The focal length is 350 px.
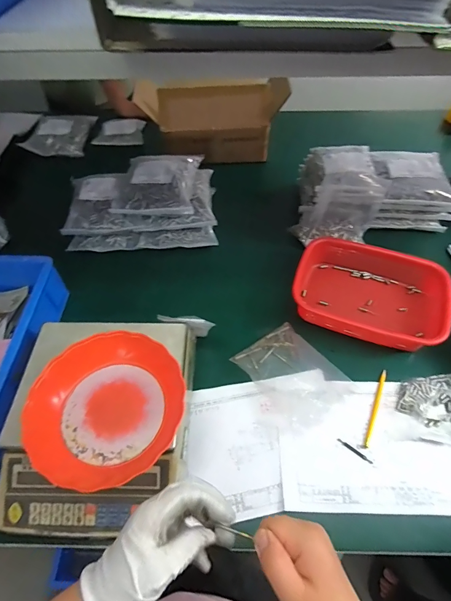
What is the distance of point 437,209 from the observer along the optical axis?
2.554ft

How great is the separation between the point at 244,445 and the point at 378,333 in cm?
32.7

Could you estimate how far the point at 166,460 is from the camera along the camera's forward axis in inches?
19.24

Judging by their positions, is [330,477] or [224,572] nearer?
[224,572]

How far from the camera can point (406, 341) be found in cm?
64.8

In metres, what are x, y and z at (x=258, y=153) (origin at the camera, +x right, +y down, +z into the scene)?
(0.093, -0.410, 0.966)

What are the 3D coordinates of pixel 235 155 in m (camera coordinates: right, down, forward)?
(0.027, -0.405, 0.965)

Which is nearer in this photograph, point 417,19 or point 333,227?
point 417,19

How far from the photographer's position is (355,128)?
1141 millimetres

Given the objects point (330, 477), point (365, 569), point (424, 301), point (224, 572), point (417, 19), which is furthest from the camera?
point (365, 569)

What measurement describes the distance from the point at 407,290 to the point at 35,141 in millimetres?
1008

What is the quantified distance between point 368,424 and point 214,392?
0.267 metres

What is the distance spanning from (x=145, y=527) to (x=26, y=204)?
3.119 feet

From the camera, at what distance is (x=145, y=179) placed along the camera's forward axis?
29.61 inches

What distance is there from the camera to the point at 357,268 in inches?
30.26

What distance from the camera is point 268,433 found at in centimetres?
58.9

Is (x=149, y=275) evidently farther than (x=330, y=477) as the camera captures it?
Yes

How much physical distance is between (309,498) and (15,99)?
1.415 metres

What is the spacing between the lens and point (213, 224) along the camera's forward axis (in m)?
0.811

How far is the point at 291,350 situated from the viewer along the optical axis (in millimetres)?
663

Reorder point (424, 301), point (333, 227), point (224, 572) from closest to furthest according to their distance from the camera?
point (224, 572)
point (424, 301)
point (333, 227)

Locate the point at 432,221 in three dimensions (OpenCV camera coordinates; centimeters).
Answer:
(48.4, -18.5, 81.1)

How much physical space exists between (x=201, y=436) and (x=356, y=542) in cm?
27.2
